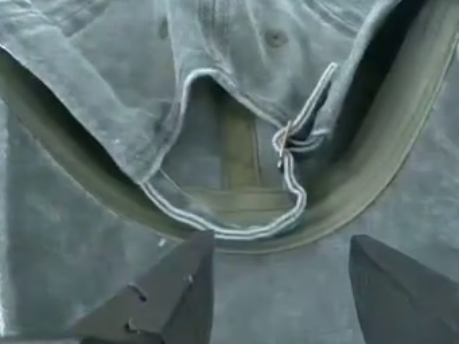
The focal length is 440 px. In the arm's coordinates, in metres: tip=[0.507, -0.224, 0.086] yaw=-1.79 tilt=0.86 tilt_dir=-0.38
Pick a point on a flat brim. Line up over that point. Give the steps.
Flat brim: pixel (272, 320)
Going straight down, the gripper lands at: (262, 284)
Offset right in the picture: about 0.003 m
Offset up in the picture: about -0.011 m
Picture right, in the arm's axes = (cos(yaw), sin(yaw)) = (cos(-1.79), sin(-1.79)) = (-0.217, -0.976)
Picture up, in the arm's axes = (-sin(yaw), cos(yaw)) = (0.976, -0.217)
Move = offset right * picture right + offset up * picture up = 0.003 * (-0.217, -0.976) + (-0.011) * (0.976, -0.217) = (-0.011, -0.001) m
New position = tip + move = (0.507, -0.224) + (-0.011, -0.001) = (0.496, -0.225) m
Distance to move = sqrt((-0.011)^2 + (-0.001)^2) = 0.011 m
Lined up before the move (within 0.02 m)? 0.011 < 0.02, so yes
